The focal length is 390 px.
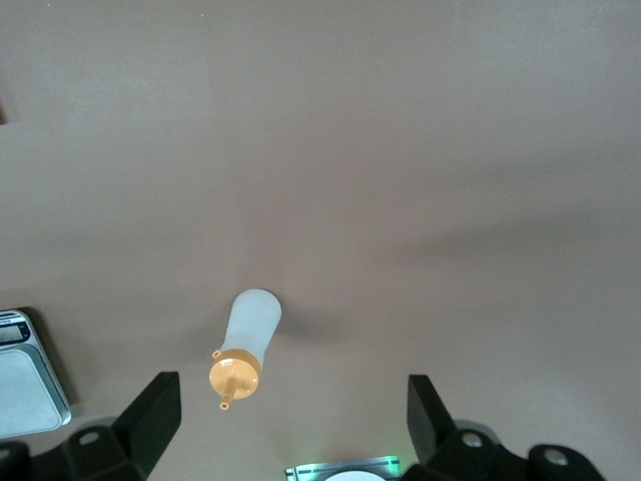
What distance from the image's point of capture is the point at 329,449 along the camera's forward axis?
0.653 m

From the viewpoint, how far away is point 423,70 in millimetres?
465

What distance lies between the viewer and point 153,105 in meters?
0.476

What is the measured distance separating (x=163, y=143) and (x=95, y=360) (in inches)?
14.04

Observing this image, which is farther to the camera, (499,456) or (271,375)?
(271,375)

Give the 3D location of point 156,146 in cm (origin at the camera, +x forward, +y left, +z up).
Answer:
(49.2, 21.2, 12.2)

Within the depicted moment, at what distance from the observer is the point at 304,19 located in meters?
0.447

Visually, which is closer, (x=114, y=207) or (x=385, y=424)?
(x=114, y=207)

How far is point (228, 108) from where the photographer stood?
478 mm

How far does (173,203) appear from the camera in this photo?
20.30 inches

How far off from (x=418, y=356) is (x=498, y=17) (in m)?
0.464

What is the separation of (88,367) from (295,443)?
1.160 ft

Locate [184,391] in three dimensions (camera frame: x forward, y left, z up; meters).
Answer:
(0.612, 0.219, -0.237)

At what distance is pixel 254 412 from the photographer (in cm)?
62.6

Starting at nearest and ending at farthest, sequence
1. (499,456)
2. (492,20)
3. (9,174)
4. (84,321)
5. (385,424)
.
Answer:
(499,456) → (492,20) → (9,174) → (84,321) → (385,424)

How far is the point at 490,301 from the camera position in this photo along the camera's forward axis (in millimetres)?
564

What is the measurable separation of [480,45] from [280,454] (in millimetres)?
678

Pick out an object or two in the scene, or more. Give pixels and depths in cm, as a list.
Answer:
- brown table (401,151): 49.6 cm
- scale (25,376): 56.0 cm
